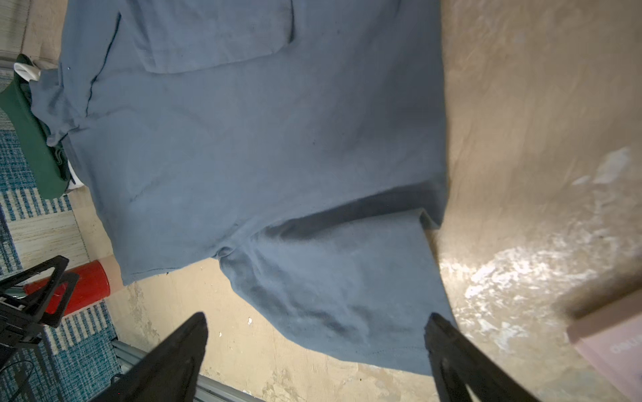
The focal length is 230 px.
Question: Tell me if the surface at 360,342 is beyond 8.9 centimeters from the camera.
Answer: yes

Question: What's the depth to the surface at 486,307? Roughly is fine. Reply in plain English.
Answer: The range from the camera to the surface at 486,307 is 14 centimeters.

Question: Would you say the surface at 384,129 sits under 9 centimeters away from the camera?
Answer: no

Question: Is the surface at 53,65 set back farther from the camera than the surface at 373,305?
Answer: yes

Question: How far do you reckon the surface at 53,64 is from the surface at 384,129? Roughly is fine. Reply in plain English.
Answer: The direct distance between the surface at 53,64 and the surface at 384,129 works out to 66 centimeters.

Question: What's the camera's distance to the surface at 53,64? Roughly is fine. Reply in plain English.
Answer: The distance between the camera and the surface at 53,64 comes out to 44 centimeters.

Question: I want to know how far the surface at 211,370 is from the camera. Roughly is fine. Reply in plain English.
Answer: The range from the camera to the surface at 211,370 is 36 centimeters.

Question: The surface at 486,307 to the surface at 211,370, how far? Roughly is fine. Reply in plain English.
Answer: A string stretched from the surface at 486,307 to the surface at 211,370 would measure 40 centimeters.

